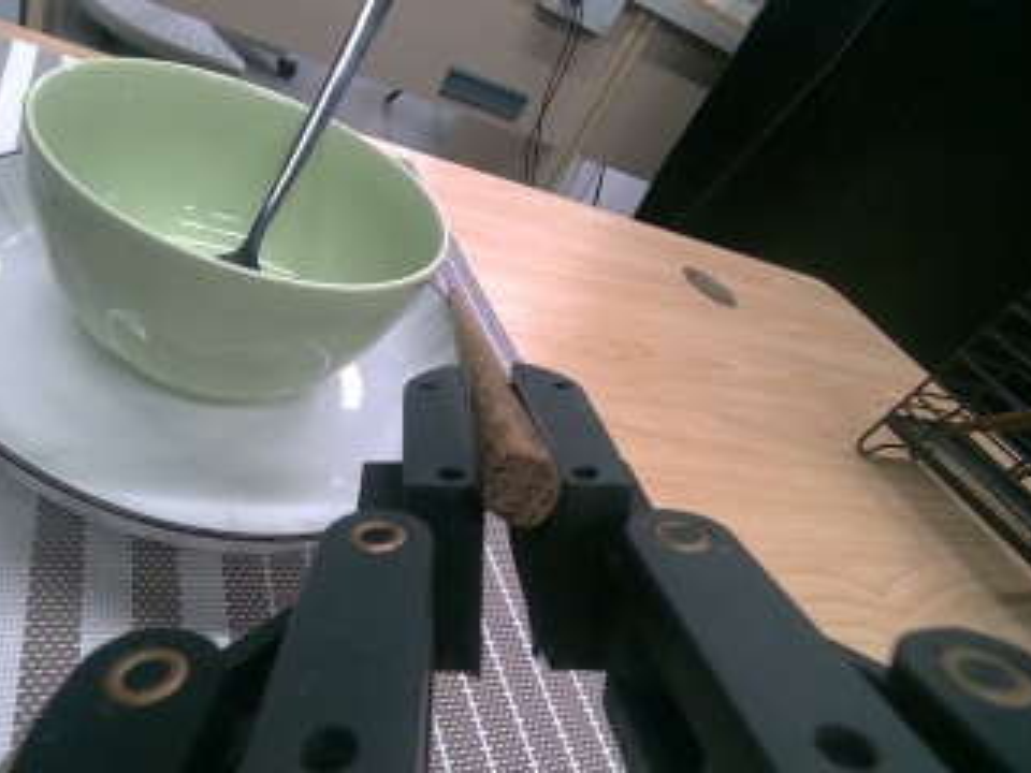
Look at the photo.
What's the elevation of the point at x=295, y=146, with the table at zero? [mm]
66 millimeters.
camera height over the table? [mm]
161 millimeters.
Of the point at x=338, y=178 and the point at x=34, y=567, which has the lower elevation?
The point at x=34, y=567.
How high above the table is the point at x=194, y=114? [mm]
62 millimeters.
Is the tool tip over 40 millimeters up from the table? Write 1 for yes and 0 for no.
1.
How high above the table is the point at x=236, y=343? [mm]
48 millimeters.
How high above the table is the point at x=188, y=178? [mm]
43 millimeters.
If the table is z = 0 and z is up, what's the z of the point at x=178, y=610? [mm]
0 millimeters.
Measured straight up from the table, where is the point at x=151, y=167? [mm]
46 millimeters.
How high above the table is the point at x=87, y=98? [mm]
67 millimeters.
